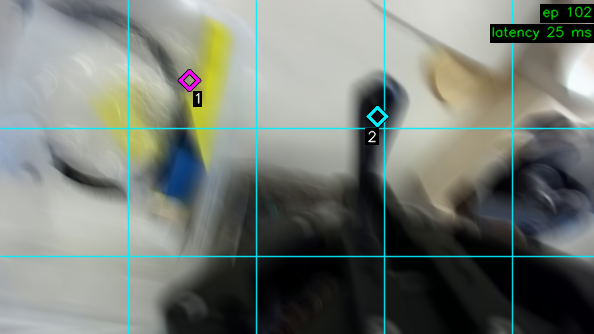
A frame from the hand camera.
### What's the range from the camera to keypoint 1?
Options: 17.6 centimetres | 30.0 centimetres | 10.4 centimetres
30.0 centimetres

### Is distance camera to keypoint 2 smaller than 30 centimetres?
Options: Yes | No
Yes

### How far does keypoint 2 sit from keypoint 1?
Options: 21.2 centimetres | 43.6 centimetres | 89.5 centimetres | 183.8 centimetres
21.2 centimetres

